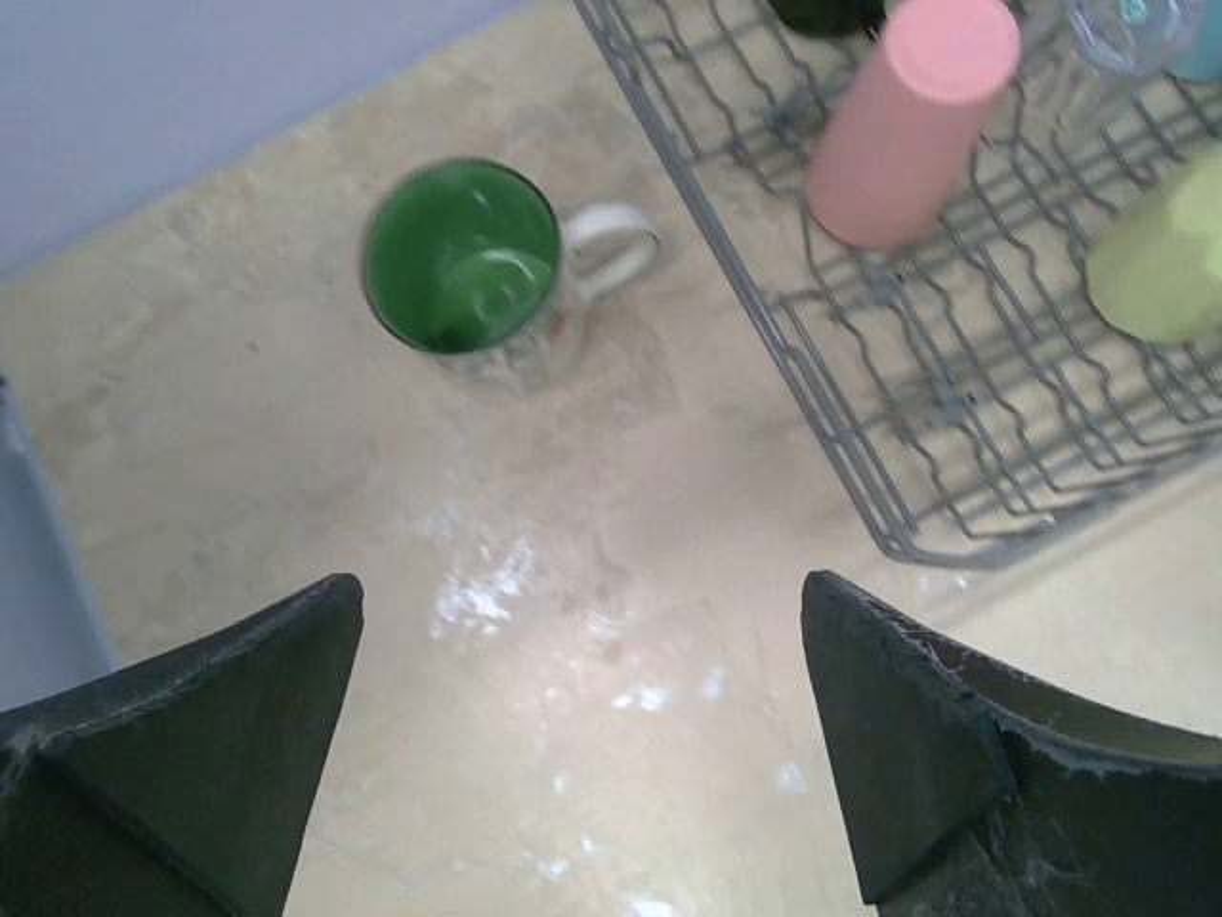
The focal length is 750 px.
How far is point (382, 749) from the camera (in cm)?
44.4
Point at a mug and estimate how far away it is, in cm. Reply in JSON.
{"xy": [468, 276], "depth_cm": 46.6}
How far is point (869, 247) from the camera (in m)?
0.455
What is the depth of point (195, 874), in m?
0.090
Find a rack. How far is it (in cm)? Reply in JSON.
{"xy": [978, 409], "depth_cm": 44.4}
